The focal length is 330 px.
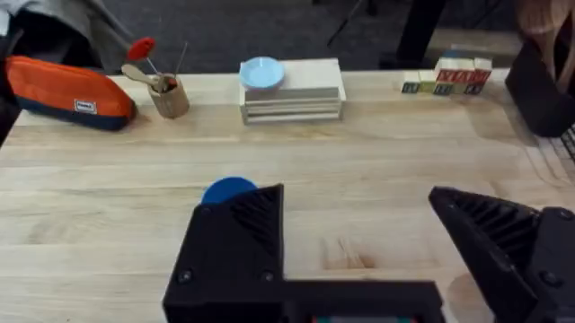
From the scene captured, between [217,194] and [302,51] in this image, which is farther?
[302,51]

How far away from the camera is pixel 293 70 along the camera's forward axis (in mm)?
608

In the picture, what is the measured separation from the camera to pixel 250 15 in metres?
2.311

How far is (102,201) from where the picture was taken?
52.0 centimetres

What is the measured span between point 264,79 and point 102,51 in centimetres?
106.9

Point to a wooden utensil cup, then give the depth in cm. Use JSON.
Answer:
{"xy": [168, 95], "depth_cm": 57.4}

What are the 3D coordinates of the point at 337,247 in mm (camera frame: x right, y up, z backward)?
(76, -119, -473)

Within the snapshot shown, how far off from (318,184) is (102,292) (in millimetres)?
345

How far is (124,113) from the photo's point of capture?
0.590 meters

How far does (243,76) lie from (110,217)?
0.316m

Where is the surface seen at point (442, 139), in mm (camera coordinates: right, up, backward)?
(278, 45, -578)

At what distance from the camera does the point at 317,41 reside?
2.134 m

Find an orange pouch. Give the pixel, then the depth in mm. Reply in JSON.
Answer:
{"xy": [68, 90], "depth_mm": 564}

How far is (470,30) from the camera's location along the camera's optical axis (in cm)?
190.9

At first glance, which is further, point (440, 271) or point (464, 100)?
point (464, 100)

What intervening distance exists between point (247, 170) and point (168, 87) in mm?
215

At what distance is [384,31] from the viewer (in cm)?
217.5

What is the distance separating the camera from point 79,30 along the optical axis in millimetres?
1075

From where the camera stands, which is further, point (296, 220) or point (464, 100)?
point (464, 100)
